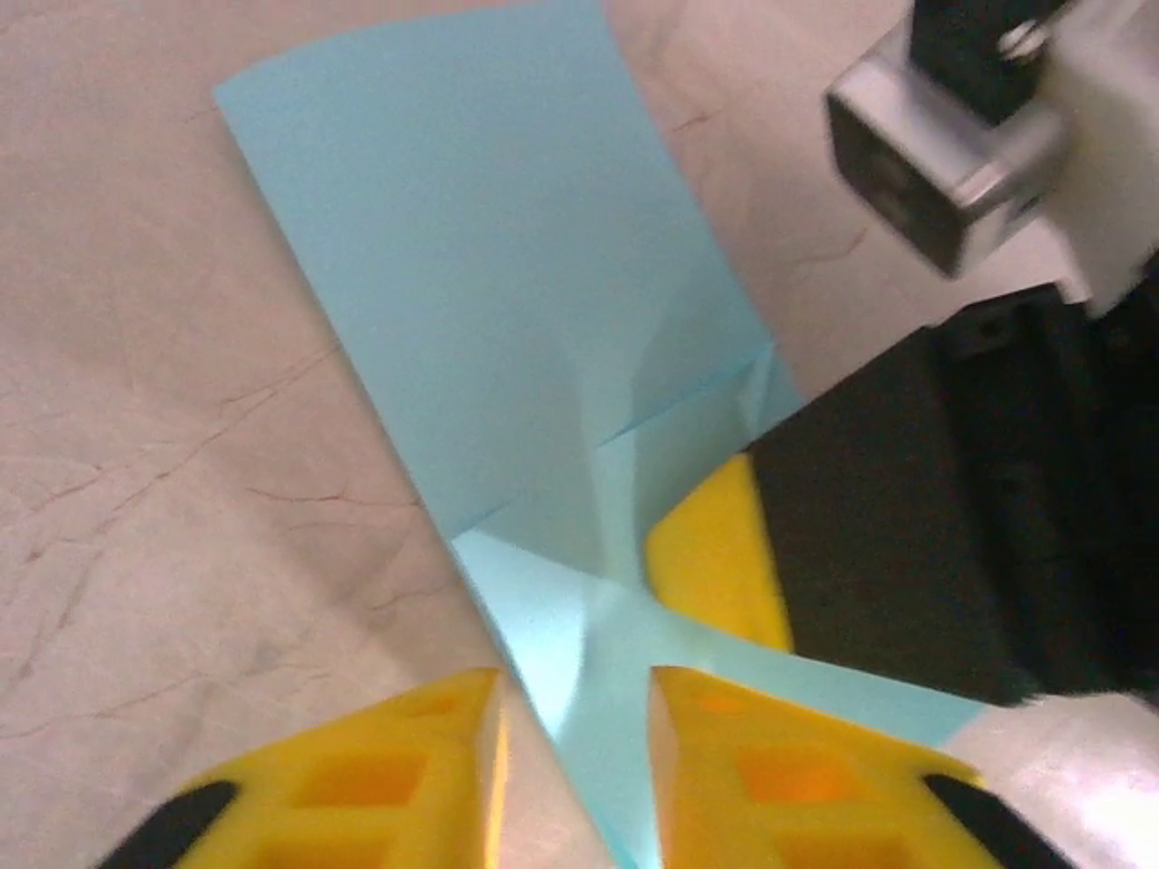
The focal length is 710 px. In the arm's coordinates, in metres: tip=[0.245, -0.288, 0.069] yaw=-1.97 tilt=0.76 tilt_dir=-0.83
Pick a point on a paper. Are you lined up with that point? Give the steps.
Paper: pixel (556, 343)
Where the gripper would land, going straight down: (476, 671)
Gap right in the image ≈ 0.016 m
Gap up in the image ≈ 0.070 m
Image right, in the arm's axes = (cos(yaw), sin(yaw)) = (cos(-1.97), sin(-1.97)) = (-0.389, -0.921)
Image up, in the arm's axes = (-sin(yaw), cos(yaw)) = (0.921, -0.389)
Move = gap right × image right + gap up × image up = 0.016 × (-0.389, -0.921) + 0.070 × (0.921, -0.389) = (0.058, -0.042) m
Target = tip + move = (0.245, -0.288) + (0.058, -0.042) = (0.303, -0.330) m
Length of the move = √(0.058² + (-0.042)²) = 0.072 m
Lined up (within 0.02 m)? 0.072 ≥ 0.02, so no
